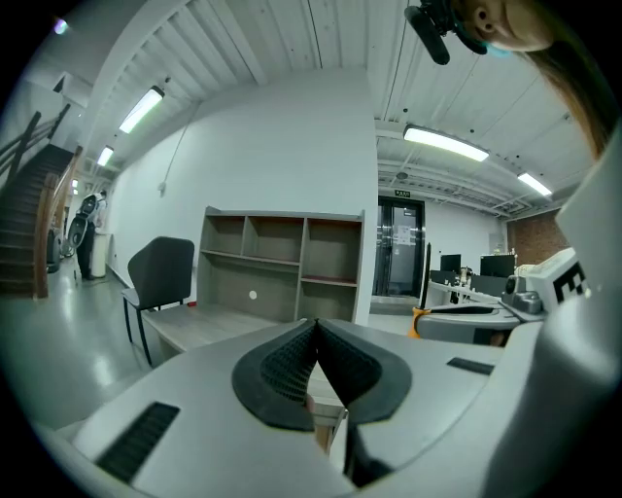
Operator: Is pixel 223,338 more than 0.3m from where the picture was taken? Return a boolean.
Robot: true
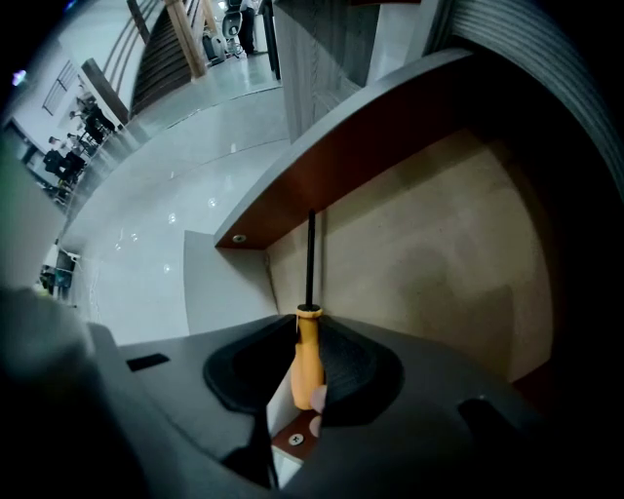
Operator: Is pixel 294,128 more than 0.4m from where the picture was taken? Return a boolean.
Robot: true
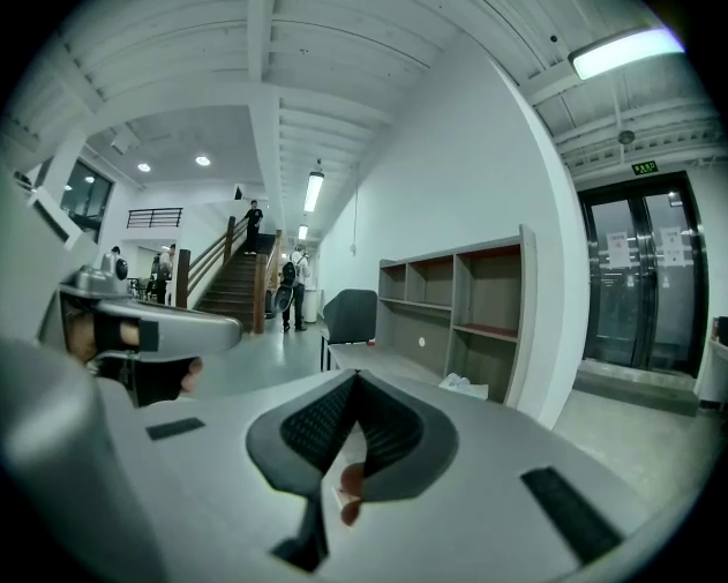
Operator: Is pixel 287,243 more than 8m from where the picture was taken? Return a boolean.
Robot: false
